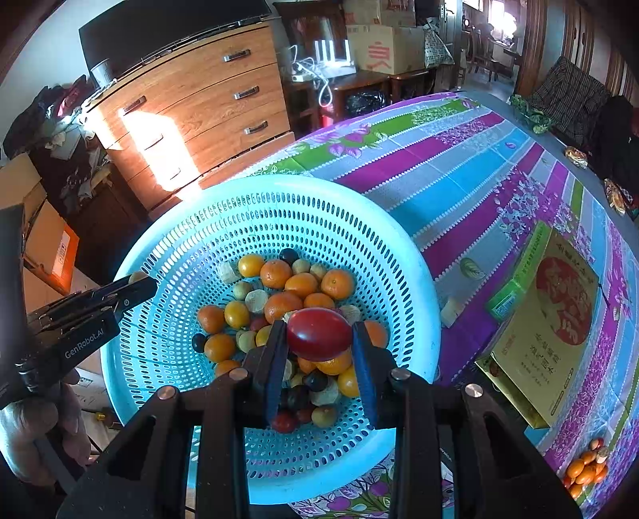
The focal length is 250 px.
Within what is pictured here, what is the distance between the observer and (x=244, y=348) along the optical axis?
0.822ft

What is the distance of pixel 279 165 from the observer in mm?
460

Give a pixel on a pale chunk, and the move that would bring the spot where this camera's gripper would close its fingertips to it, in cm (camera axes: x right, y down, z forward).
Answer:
(450, 310), offset (16.3, 1.9, 14.2)

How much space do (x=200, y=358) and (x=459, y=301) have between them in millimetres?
360

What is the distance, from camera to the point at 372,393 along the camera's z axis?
7.3 centimetres

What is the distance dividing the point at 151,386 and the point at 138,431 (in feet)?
0.737

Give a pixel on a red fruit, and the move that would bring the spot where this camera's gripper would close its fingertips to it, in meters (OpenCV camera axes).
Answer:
(318,334), offset (-0.001, -0.005, -0.021)

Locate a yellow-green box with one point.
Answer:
(551,319)

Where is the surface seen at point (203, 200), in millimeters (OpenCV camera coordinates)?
(-146, -83, 280)

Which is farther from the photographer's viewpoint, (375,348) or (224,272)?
(224,272)

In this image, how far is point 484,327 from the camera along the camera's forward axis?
27.9 cm

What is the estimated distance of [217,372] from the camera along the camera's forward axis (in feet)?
0.799

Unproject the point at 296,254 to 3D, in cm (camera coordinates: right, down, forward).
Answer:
(-3.0, -1.6, 33.7)

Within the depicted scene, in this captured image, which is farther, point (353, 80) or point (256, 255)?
point (353, 80)

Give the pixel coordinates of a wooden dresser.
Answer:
(208, 108)

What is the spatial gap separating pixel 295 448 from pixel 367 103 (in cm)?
135.6

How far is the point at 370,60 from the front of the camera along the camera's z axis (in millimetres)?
1021

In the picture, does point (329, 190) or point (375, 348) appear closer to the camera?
point (375, 348)

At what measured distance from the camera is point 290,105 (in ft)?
3.415

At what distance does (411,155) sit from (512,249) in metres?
0.284

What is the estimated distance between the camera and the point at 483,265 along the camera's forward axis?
0.328 m
